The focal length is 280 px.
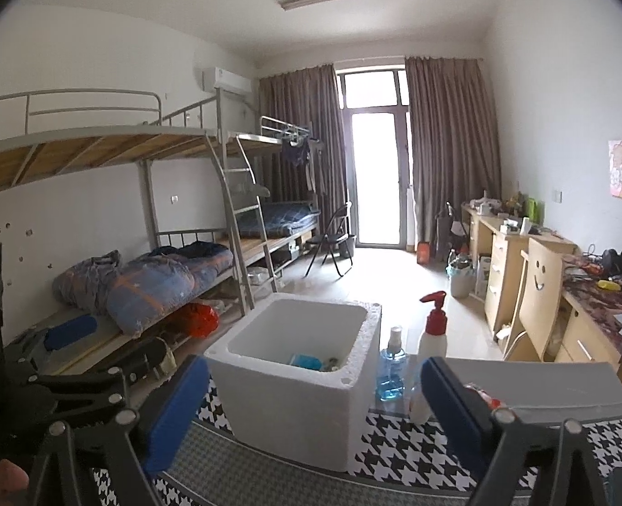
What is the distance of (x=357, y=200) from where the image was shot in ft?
12.13

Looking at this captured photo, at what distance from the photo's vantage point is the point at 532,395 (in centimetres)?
30.1

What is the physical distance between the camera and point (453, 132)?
2891 millimetres

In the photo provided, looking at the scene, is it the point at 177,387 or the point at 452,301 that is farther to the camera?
the point at 452,301

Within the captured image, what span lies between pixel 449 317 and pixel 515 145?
194.9 cm

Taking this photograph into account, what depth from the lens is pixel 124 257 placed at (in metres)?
2.03

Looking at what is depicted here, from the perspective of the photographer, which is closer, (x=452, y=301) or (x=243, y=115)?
(x=452, y=301)

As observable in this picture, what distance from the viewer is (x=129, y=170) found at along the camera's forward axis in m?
2.02

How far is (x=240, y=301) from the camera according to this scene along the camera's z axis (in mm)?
2165

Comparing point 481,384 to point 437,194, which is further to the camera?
point 437,194

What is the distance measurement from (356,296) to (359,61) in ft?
10.00

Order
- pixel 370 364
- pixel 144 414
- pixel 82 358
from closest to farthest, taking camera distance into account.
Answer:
pixel 144 414 → pixel 370 364 → pixel 82 358

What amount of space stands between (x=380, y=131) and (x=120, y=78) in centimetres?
308.8

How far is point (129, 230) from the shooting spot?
6.819 feet

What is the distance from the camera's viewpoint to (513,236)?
1321 millimetres

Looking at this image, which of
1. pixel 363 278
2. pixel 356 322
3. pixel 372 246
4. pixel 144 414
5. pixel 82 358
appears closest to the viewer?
pixel 144 414

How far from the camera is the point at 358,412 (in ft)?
0.86

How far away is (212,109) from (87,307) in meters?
2.49

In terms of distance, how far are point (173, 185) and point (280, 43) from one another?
2.36m

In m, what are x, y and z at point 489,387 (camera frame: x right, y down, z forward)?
(0.292, 0.211, 0.348)

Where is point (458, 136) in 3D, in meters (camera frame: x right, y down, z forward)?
(1.779, -1.470, 2.884)

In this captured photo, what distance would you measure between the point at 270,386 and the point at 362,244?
3.72 m

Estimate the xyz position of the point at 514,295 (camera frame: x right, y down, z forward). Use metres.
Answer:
(1.265, 0.232, 1.388)
